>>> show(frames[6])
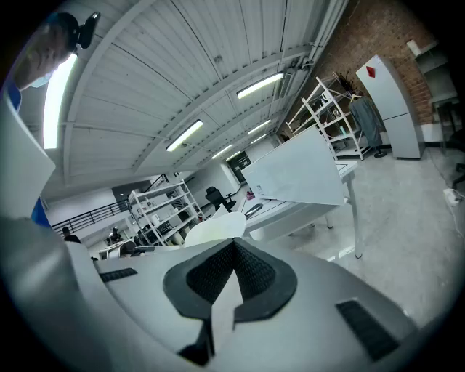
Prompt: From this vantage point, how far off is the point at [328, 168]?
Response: 249 mm

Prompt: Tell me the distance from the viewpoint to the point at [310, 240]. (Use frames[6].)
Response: 1031 mm

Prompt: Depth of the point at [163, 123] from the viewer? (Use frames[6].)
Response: 2031 mm

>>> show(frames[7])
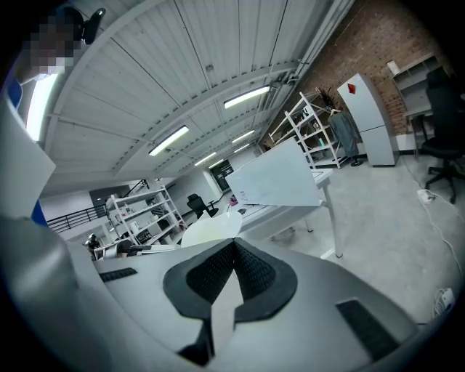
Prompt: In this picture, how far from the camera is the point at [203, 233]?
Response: 195 mm

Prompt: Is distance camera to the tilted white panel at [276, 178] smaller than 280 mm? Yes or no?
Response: no

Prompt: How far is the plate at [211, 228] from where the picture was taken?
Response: 201 mm

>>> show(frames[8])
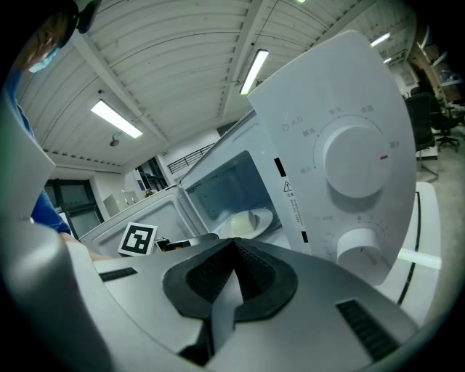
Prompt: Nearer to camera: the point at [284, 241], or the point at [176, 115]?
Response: the point at [284, 241]

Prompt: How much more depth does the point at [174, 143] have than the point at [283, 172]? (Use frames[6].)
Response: 2044 mm

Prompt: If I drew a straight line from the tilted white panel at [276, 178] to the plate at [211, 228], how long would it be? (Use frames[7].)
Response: 331 mm

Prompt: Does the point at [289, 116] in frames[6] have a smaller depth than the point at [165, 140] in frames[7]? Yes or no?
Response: no

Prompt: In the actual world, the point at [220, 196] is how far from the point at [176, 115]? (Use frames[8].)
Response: 3007 mm

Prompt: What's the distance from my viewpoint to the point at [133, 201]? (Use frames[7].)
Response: 2443 mm

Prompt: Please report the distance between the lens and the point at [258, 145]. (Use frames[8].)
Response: 120 mm

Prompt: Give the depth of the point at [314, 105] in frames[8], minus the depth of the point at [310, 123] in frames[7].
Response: -2737 mm

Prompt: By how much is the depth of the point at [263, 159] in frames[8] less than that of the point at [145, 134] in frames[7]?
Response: 1906 mm

